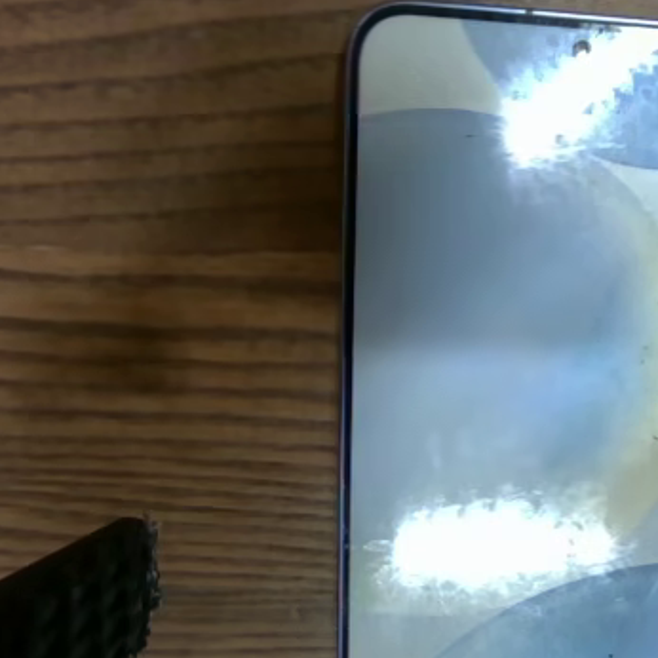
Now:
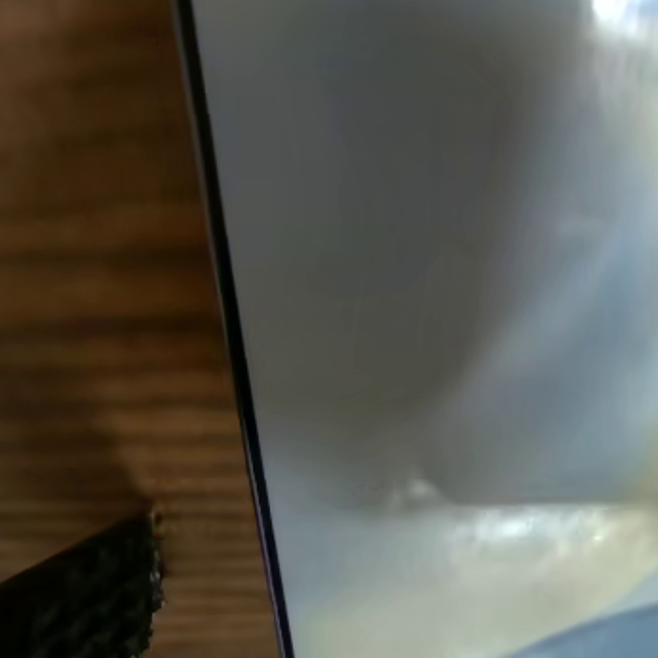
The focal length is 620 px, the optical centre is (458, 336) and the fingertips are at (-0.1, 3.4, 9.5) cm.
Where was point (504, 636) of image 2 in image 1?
[507, 590]
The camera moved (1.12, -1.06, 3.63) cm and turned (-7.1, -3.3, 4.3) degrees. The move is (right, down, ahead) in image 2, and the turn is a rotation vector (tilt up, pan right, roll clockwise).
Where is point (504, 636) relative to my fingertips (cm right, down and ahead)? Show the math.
Same point in image 1: (507, 590)
Lens distortion: small
Without the rotation = (507, 590) rotated by (7.1, 3.3, -4.3) degrees = (556, 500)
Shift in y = 500 - 636 = -136 px
Pixels from centre = 500 - 336 = 164 px
Depth = (focal length × move down - pixels from centre × move ahead) / shift = (620 × (-1.06) - 164 × 3.63) / (-136) = (-657.2 - 595.32) / (-136) = -1252.52 / (-136) = 9.2 cm
Right of the camera = (x - centre x) × depth / focal length = (504 - 458) × 9.2 / 620 = 0.7 cm
Down from the camera = (y - centre y) × depth / focal length = (636 - 336) × 9.2 / 620 = 4.5 cm
Offset = (right, down, depth) - fingertips = (0.7, 4.5, 9.2) - (-0.1, 3.4, 9.5) = (0.8, 1.1, -0.3) cm
Between the fingers? yes
